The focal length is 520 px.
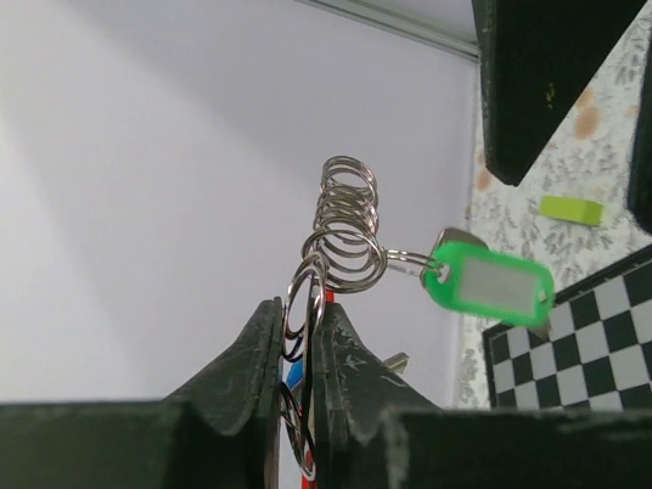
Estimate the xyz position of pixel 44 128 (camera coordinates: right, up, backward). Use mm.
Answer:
(-376, 155, -685)

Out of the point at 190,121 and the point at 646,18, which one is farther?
the point at 190,121

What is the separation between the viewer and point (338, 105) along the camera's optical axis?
32.78 inches

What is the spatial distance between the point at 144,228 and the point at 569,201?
536mm

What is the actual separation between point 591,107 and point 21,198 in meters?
0.72

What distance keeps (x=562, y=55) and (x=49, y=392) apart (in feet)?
2.19

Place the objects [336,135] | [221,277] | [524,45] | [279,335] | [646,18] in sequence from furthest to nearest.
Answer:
[336,135] → [221,277] → [646,18] → [524,45] → [279,335]

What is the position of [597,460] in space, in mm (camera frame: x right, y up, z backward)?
(16, -13, -32)

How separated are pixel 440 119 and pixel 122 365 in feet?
2.07

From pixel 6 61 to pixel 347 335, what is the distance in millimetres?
767

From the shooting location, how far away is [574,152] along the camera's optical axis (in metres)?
0.65

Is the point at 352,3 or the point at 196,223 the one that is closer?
the point at 196,223

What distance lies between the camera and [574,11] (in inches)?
6.35

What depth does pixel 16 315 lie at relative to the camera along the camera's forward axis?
24.94 inches

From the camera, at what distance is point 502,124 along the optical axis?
16.6 cm

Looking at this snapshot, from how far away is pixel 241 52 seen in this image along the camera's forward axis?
0.80m

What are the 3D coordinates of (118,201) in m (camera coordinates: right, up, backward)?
(-0.280, 0.058, -0.698)

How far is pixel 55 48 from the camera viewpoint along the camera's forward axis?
0.71 m

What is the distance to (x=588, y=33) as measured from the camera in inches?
6.51

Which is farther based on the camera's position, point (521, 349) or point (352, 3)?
point (352, 3)

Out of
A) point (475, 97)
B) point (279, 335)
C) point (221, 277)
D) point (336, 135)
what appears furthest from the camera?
point (475, 97)

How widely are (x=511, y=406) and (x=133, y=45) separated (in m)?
0.70

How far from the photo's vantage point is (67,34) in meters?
0.72
